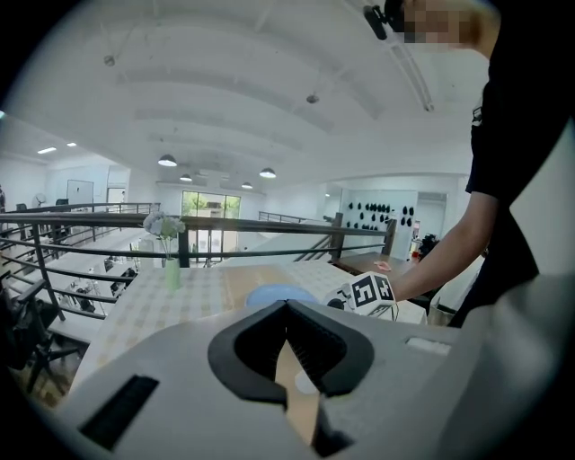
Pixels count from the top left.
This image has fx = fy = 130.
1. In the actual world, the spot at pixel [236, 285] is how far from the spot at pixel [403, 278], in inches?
24.4 in
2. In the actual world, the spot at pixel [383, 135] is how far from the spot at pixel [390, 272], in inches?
118.0 in
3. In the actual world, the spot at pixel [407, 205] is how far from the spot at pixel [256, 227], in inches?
166.7 in
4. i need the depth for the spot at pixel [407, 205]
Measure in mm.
3043 mm
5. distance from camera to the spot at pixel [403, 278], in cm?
25.5 cm
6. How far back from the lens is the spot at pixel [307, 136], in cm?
347.2 cm
